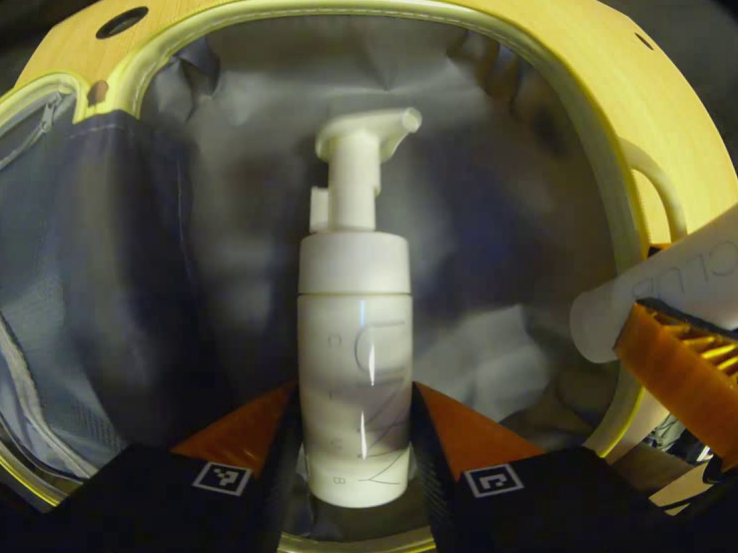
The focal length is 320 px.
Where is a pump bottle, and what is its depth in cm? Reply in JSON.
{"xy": [355, 332], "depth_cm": 9.7}
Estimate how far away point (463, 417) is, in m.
0.095
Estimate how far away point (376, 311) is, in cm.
9.9
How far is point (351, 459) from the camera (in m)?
0.091
